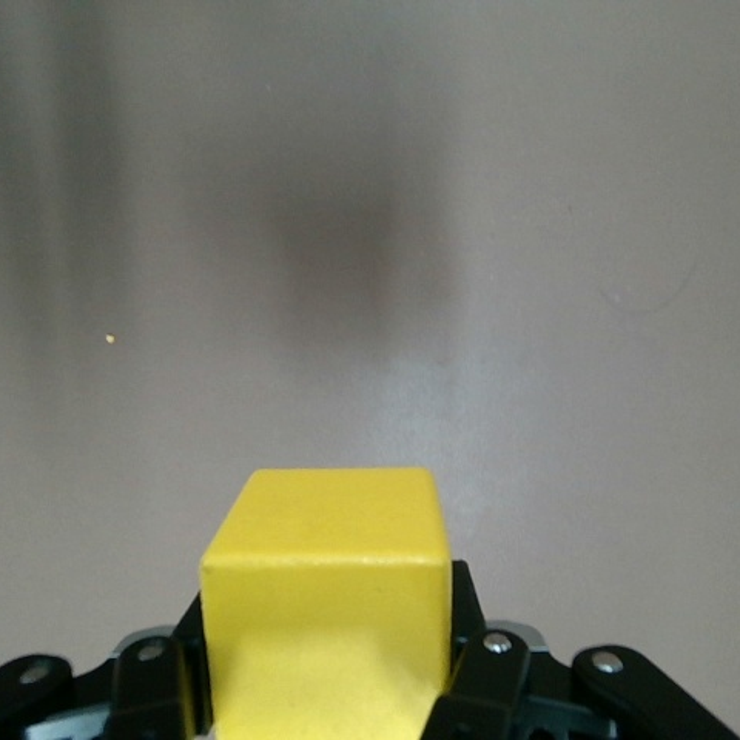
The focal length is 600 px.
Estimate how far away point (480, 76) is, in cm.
31.8
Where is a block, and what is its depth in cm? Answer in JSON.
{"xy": [326, 566], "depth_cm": 11.3}
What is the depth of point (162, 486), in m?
0.36
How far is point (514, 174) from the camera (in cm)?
32.6
